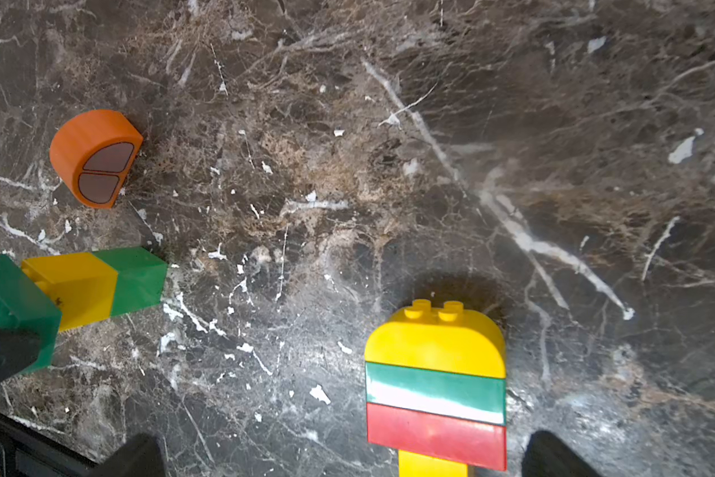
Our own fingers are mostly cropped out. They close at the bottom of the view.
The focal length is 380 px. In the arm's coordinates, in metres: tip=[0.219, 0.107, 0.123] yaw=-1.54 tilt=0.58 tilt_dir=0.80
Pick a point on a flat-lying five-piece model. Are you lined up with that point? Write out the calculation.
Flat-lying five-piece model: at (436, 398)
Where the gripper would land: (422, 346)
Offset right in the picture ≈ 0.007 m
Offset up in the picture ≈ -0.021 m
Picture right, in the arm's axes = (cos(yaw), sin(yaw)) = (cos(-1.54), sin(-1.54)) = (0.031, -1.000)
Picture up, in the arm's axes = (-sin(yaw), cos(yaw)) = (1.000, 0.031)
Move = offset right * picture right + offset up * picture up = 0.007 * (0.031, -1.000) + (-0.021) * (1.000, 0.031) = (-0.021, -0.008) m
New position = tip + move = (0.219, 0.107) + (-0.021, -0.008) = (0.198, 0.099) m
Length of the move = sqrt((-0.021)^2 + (-0.008)^2) = 0.022 m
Lined up (within 0.02 m)? 0.022 >= 0.02, so no
